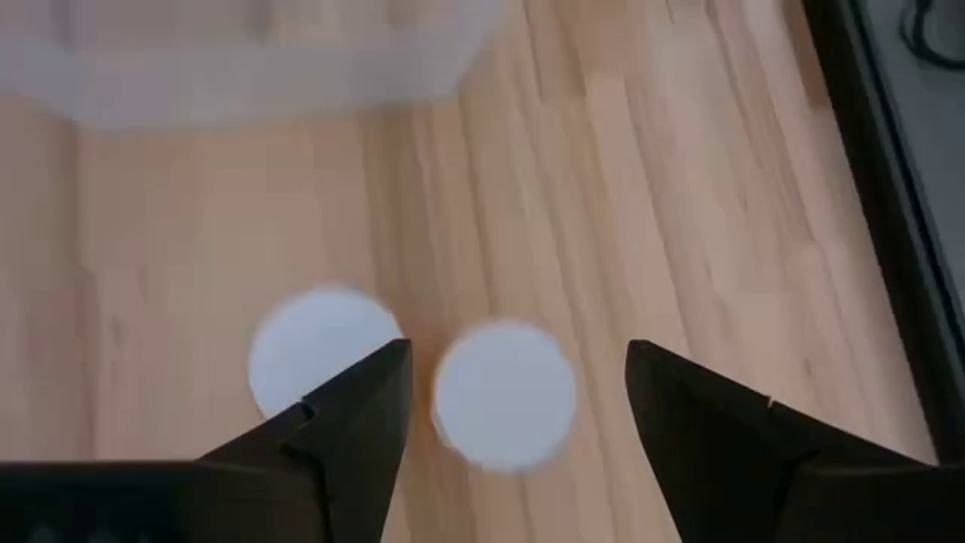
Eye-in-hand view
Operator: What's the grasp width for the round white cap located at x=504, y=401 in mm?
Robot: 44 millimeters
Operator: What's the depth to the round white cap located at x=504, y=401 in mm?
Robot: 149 millimeters
